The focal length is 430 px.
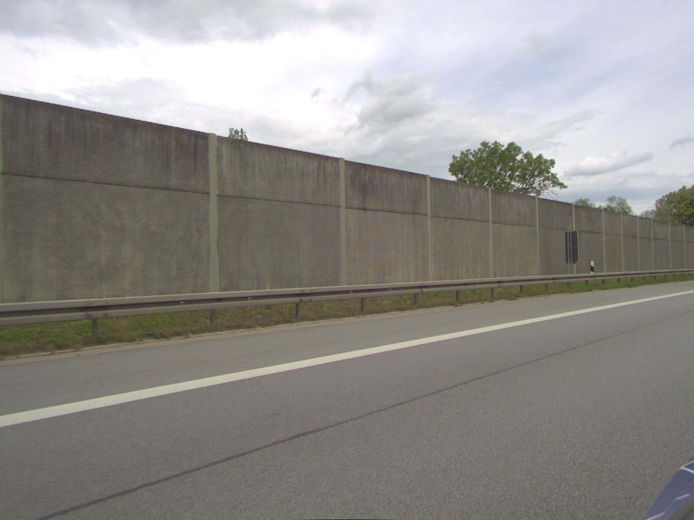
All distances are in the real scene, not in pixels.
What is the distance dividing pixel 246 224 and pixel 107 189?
3.14m

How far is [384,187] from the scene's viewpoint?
550 inches

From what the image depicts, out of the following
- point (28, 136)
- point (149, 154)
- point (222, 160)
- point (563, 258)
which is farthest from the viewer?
point (563, 258)

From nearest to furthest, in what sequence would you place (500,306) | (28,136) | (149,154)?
1. (28,136)
2. (149,154)
3. (500,306)

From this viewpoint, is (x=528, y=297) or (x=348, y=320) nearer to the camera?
(x=348, y=320)

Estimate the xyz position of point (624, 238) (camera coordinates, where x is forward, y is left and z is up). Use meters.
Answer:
(27.05, -17.48, 1.28)

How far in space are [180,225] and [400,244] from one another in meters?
7.23

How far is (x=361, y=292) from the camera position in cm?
1041

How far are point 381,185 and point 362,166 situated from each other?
2.97 ft

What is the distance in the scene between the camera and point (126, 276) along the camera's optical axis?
29.5 feet

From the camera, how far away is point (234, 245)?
10559 mm

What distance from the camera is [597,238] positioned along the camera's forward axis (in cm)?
2453

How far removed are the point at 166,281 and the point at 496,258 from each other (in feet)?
43.8

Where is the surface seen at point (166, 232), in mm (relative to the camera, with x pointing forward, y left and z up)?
(9550, 3996, 586)

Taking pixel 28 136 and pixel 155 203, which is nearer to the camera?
pixel 28 136

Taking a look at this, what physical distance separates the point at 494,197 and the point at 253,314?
40.5 ft

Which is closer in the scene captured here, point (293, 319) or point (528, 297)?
point (293, 319)

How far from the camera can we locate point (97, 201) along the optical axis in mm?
8688

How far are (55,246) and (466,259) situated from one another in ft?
43.4

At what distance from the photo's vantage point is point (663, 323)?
9.57 meters

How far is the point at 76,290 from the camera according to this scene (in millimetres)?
8435

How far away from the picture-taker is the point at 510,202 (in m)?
18.8

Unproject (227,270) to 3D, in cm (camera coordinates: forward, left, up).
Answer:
(1042, 290, -24)
